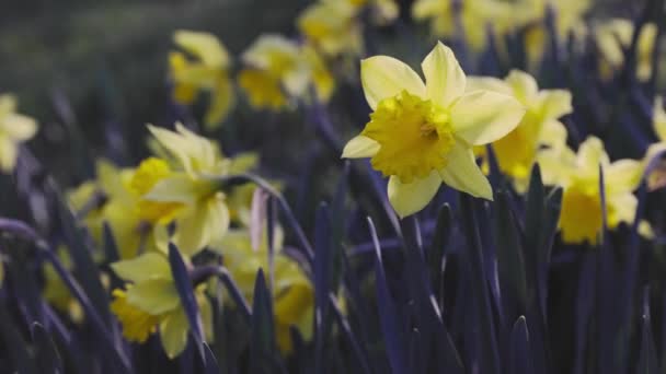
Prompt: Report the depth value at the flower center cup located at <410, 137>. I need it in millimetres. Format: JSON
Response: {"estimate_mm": 624}

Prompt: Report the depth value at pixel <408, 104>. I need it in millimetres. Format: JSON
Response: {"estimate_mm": 614}

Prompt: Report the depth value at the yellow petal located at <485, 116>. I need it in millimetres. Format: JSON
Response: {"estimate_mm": 608}

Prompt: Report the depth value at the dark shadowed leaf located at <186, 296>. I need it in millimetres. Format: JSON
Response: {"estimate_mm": 659}

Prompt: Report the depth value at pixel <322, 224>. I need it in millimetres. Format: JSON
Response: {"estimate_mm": 684}

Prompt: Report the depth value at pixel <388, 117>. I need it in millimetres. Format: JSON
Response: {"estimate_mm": 608}

